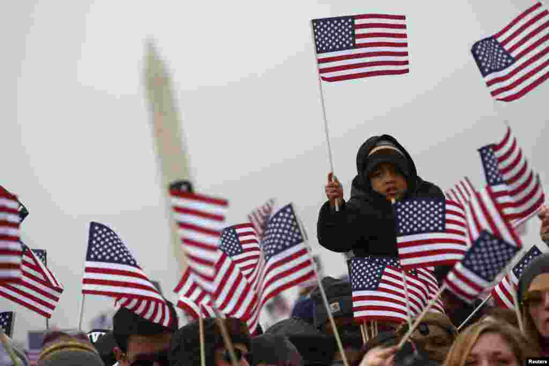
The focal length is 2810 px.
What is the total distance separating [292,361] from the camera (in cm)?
1808

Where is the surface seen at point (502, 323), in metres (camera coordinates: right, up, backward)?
(1.17, -0.73, -14.52)

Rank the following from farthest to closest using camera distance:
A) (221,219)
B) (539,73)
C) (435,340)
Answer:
(539,73) > (435,340) > (221,219)

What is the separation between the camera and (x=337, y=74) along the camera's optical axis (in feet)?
74.5

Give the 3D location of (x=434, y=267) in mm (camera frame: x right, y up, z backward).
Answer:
(1201, -632, -21109)

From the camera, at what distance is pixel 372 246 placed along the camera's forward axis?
2064 cm

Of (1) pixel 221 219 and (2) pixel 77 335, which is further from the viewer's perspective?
(2) pixel 77 335

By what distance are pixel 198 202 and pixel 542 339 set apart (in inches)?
101

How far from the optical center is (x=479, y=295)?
1491 cm

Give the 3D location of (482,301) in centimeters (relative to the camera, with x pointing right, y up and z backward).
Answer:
(154, -88, -2078)

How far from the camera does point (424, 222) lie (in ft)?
59.7

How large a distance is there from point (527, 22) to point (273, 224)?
398 cm

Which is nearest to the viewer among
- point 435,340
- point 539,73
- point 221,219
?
point 221,219

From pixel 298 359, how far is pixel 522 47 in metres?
3.78

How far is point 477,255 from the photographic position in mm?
14727

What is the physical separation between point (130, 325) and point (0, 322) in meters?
1.13

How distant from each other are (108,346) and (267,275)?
402cm

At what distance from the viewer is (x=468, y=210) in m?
15.1

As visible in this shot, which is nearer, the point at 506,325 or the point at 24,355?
the point at 506,325

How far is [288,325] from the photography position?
828 inches

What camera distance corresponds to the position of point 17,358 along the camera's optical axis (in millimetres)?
16609

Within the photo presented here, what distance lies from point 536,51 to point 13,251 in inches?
217
